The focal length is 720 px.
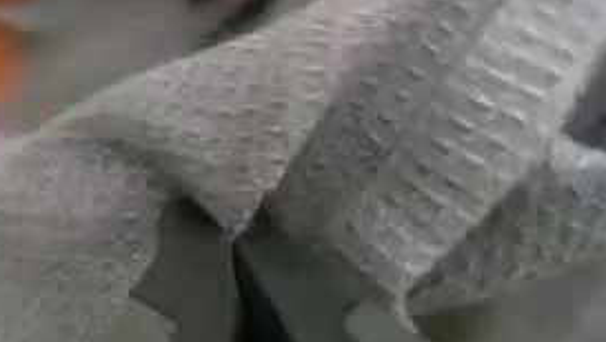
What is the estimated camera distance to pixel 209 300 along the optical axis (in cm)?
7.5

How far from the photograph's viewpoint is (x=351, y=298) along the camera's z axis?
0.256ft

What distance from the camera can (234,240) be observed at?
9.7 centimetres

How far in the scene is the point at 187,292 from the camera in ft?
0.249

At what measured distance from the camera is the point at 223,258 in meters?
0.087

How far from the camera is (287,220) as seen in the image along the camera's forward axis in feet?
0.365

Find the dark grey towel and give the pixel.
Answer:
(325, 187)

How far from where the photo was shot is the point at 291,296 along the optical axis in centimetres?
7.8
